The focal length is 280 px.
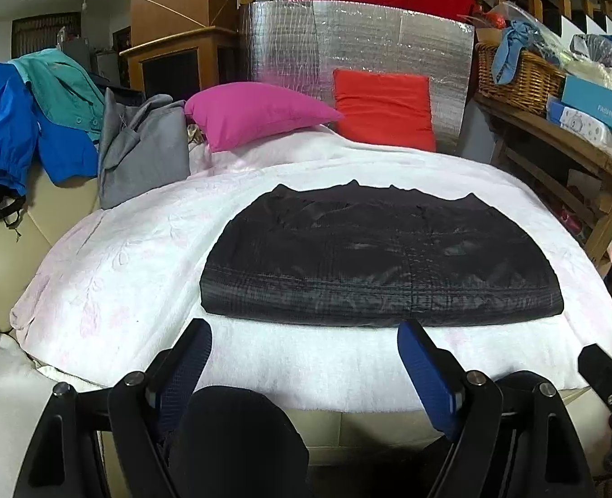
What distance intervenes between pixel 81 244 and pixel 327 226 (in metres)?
0.52

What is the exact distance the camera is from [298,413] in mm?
265

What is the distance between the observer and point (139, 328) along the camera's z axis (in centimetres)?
31.3

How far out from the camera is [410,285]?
29.1 centimetres

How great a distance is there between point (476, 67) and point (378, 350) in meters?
1.24

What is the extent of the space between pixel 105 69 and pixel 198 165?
4.40 meters

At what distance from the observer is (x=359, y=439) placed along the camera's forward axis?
0.28m

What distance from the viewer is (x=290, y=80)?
1053mm

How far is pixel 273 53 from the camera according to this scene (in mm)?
975

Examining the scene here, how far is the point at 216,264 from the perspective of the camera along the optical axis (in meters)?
0.32

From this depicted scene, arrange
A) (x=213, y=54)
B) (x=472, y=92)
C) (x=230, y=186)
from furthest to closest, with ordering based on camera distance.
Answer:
(x=472, y=92)
(x=213, y=54)
(x=230, y=186)

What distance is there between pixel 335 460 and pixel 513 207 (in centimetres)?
69.5

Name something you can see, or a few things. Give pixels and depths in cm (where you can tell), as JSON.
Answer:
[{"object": "red cushion", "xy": [384, 107], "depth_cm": 95.3}, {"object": "pink pillow", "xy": [253, 111], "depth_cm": 63.5}, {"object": "silver foil panel", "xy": [348, 37], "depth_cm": 90.4}, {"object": "wooden table", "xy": [574, 141]}, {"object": "white blanket", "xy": [131, 263], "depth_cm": 40.9}, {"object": "wicker basket", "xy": [520, 78]}]

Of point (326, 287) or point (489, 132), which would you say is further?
point (489, 132)

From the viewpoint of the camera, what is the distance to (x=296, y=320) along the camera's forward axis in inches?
11.88

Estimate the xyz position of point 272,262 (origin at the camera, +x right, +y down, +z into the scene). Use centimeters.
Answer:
(-3.9, 1.5, 32.2)

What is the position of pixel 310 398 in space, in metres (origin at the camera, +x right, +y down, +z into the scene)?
(0.006, 0.159, 0.267)

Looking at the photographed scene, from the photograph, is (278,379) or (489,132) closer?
(278,379)
